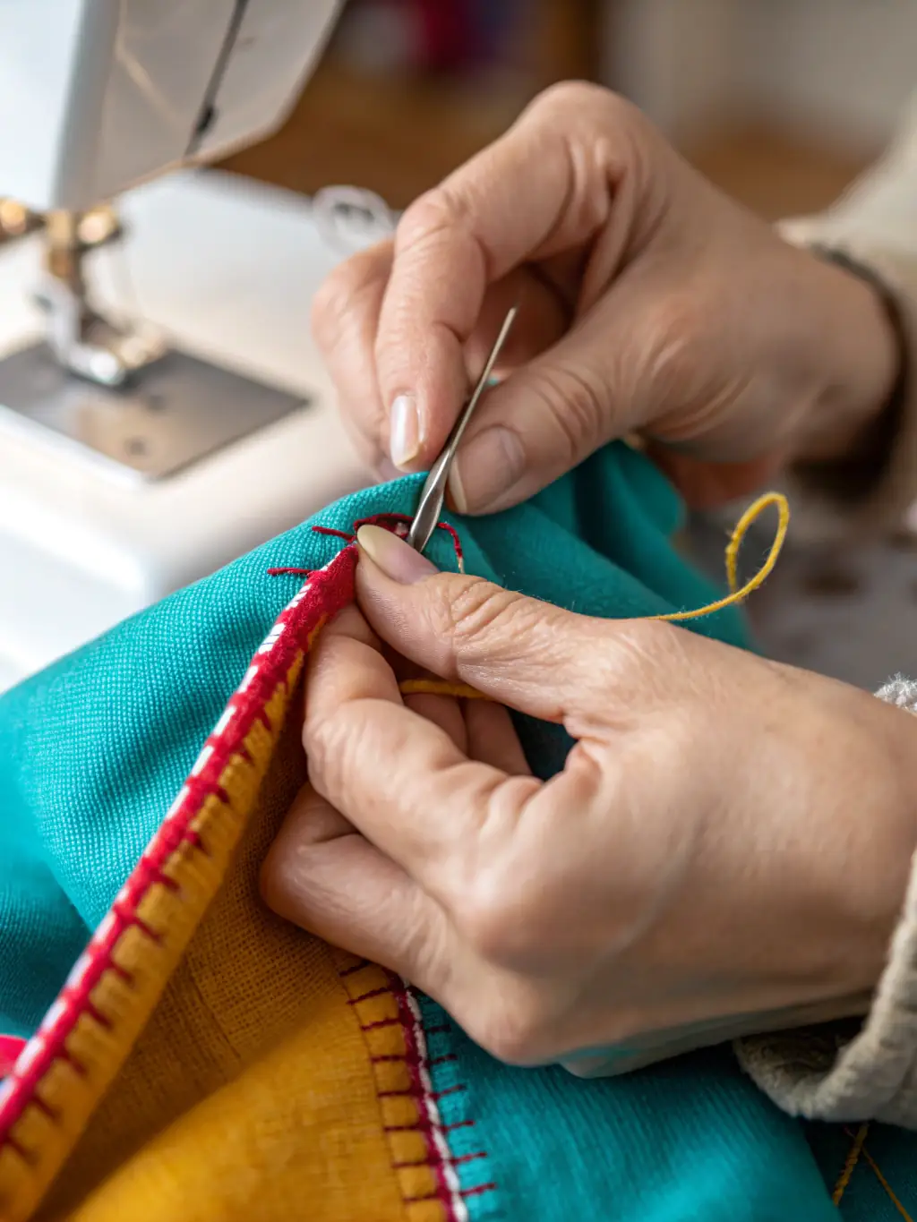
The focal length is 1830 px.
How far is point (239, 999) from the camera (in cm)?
34.5
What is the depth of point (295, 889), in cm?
34.3
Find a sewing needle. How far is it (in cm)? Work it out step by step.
Pixel: (449, 452)
Opposite edges: (412, 545), (515, 305)
Apparent span = √((515 - 412)² + (545 - 305)²) = 261 px
True span ≈ 5.6 cm
Distance from the camera = focal length · true span / apparent span = 1830 · 5.6 / 261 = 39.3 cm
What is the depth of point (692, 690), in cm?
33.4
